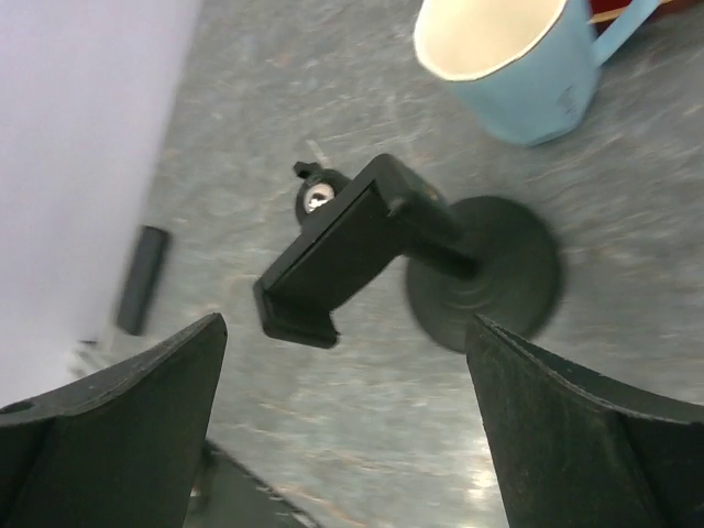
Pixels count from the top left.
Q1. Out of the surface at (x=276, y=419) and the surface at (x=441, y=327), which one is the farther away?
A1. surface at (x=276, y=419)

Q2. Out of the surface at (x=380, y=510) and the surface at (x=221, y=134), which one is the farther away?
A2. surface at (x=221, y=134)

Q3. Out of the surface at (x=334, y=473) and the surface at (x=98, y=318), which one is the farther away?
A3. surface at (x=98, y=318)

